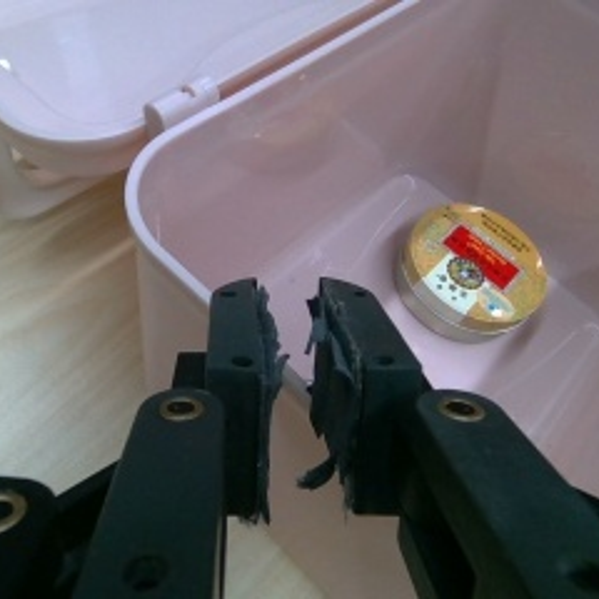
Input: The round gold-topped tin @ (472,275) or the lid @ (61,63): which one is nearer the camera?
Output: the lid
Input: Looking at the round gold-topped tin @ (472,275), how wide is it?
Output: 0.065 m
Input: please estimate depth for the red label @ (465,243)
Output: 0.267 m
